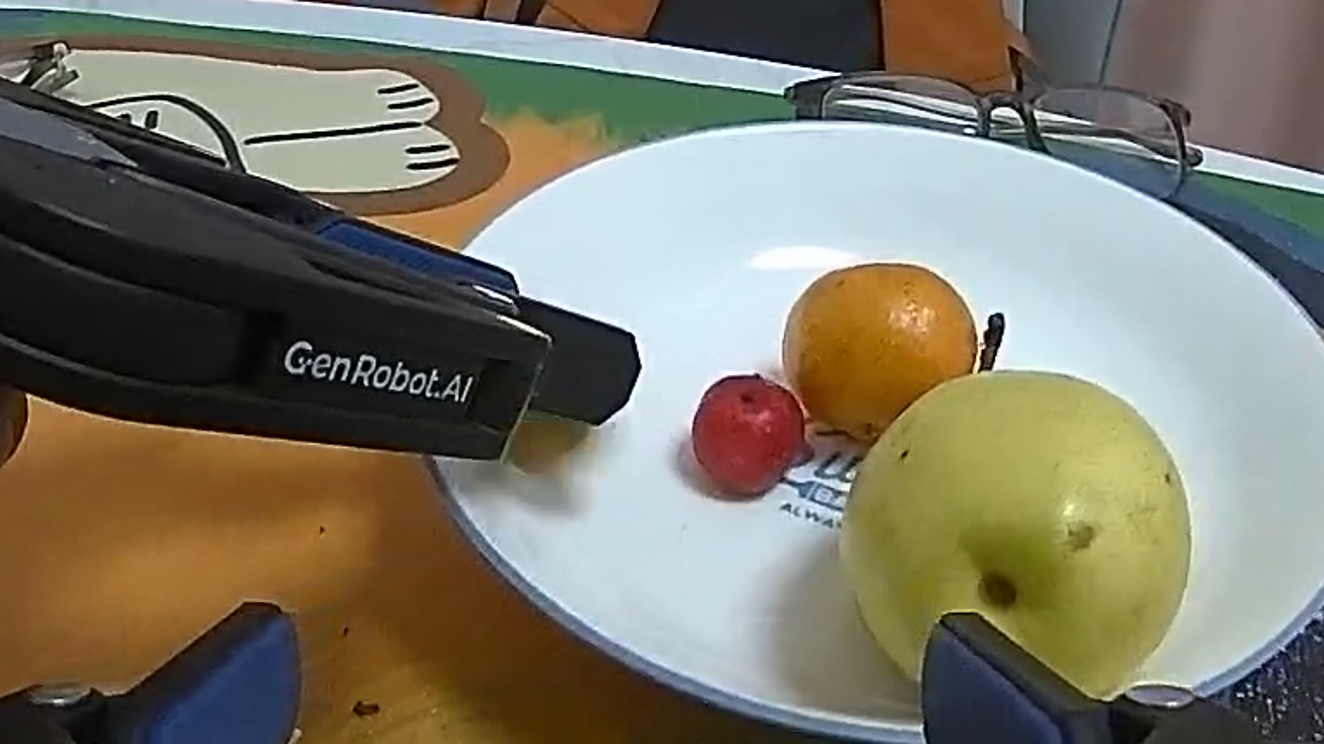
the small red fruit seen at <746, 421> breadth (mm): 23
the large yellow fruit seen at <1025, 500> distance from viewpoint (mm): 189
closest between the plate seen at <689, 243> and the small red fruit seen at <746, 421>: small red fruit
